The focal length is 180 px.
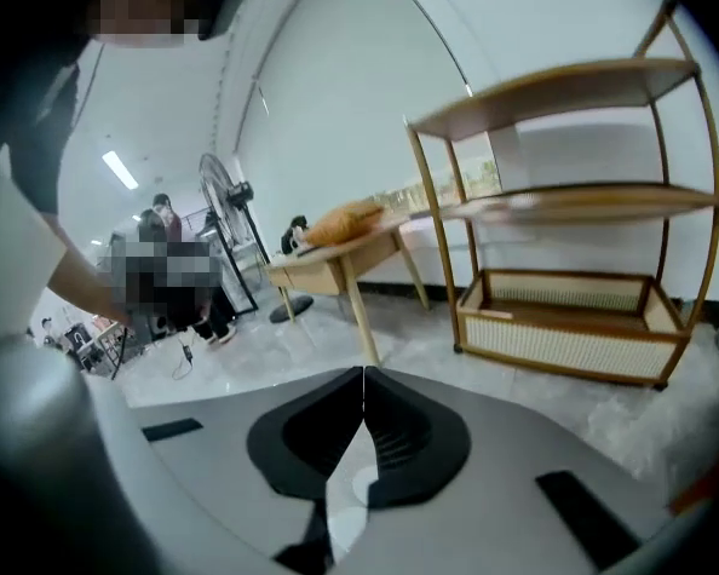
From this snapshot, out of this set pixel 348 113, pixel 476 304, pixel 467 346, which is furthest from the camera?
pixel 348 113

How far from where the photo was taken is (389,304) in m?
1.08

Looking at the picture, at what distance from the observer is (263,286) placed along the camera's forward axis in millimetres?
2898

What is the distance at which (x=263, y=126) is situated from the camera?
1.60 metres

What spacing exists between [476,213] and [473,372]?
471 mm

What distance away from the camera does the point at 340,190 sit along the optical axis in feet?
4.28

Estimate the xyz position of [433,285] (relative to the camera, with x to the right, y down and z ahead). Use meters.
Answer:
(0.377, -0.011, 0.886)

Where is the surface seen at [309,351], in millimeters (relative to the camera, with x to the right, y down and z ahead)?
(-260, 332, 905)

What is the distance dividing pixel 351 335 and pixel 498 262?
0.74 meters

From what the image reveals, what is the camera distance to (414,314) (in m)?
0.90

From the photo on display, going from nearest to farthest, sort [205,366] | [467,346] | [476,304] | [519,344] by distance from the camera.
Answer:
[519,344], [467,346], [476,304], [205,366]

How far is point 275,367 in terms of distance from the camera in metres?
0.86

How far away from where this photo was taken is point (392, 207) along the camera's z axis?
1.03 metres

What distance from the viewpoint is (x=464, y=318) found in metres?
0.50

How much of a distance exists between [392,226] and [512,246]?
1.485 feet

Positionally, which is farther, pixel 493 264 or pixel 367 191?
pixel 367 191

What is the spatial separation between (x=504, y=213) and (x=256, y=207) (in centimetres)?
357.0

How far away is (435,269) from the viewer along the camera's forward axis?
32.90 inches

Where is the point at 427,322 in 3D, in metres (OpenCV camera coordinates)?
(0.313, 0.163, 0.803)

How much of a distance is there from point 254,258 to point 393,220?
2.82m

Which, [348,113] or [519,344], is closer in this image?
[519,344]

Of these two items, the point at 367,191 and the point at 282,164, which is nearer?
the point at 367,191

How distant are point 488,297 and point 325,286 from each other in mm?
665
